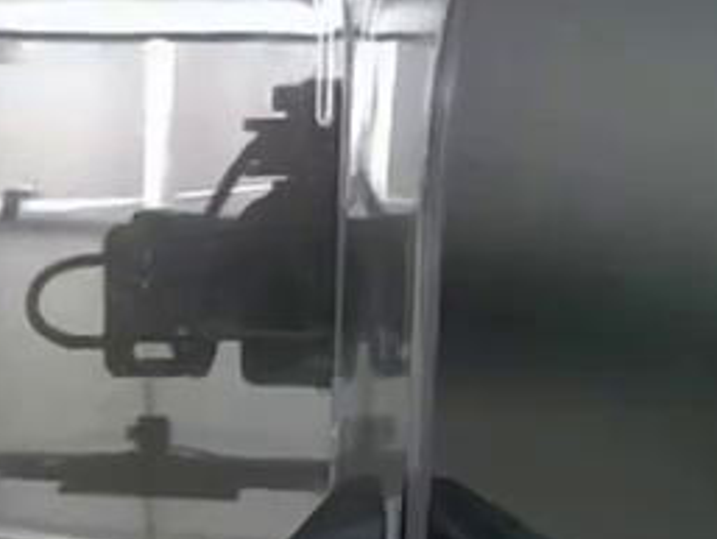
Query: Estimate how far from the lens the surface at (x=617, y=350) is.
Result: 18.2 centimeters
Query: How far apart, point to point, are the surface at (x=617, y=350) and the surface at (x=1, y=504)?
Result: 13.0 centimeters
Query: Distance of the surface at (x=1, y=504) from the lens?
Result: 18.2 centimeters
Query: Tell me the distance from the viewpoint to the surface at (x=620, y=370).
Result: 18.3 centimeters
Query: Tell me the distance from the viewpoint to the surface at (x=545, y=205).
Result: 17.8 centimeters
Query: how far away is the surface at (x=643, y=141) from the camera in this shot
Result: 17.7 centimeters
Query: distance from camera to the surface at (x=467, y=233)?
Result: 17.9 centimeters
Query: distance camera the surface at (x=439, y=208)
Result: 17.8 centimeters
